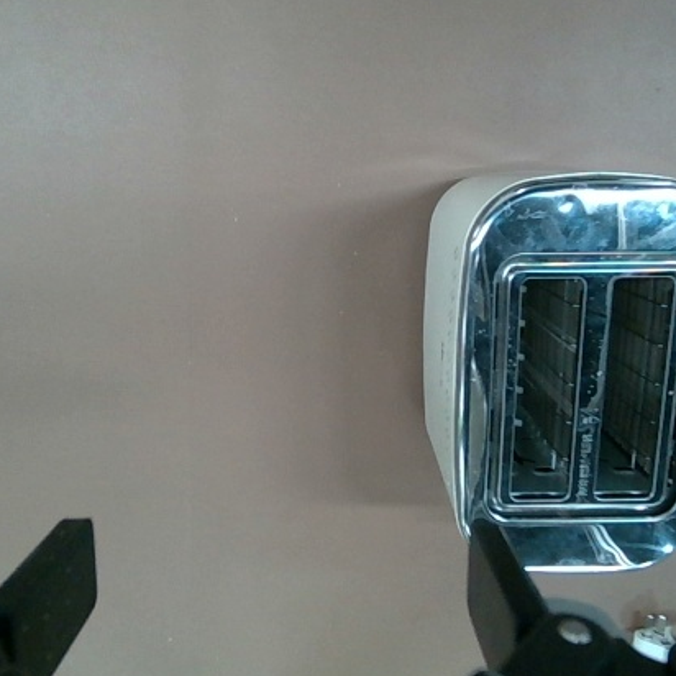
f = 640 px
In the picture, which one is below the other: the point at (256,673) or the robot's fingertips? The point at (256,673) appears below the robot's fingertips in the picture.
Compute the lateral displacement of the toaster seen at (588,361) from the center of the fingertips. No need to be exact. The horizontal offset in the image from the tool tip to the toaster seen at (588,361) is 165 millimetres to the right.
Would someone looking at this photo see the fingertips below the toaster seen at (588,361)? Yes.
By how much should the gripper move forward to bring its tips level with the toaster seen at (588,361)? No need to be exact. The fingertips would draw level with the toaster seen at (588,361) after a forward move of 209 millimetres.
